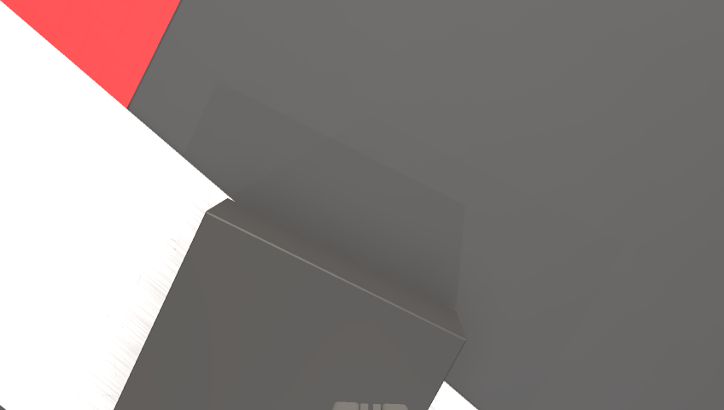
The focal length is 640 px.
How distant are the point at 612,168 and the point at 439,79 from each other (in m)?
0.118

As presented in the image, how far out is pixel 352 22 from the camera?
37.9 centimetres

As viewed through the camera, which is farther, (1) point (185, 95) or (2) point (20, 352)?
(2) point (20, 352)

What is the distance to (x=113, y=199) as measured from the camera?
0.397m

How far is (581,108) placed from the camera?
1.255 ft

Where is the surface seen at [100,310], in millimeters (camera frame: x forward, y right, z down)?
(409, -166, 67)

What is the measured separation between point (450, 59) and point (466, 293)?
5.66 inches

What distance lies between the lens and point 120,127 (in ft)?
1.281

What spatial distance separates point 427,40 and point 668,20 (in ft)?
0.461

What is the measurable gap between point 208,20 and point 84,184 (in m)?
0.127

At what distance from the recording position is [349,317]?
352mm

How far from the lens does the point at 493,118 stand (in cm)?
38.5

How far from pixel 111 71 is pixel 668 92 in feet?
3.820

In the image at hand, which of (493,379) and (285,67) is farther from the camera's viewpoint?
(493,379)

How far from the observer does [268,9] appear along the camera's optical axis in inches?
14.92

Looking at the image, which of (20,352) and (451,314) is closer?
(451,314)

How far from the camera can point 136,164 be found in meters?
0.394

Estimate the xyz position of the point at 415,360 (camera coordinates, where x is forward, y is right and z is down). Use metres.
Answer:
(0.355, 0.029, 0.086)

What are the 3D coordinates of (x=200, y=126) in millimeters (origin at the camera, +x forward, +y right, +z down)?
(391, -98, -47)

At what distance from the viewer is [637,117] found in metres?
0.382

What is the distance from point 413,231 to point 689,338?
18.6 centimetres
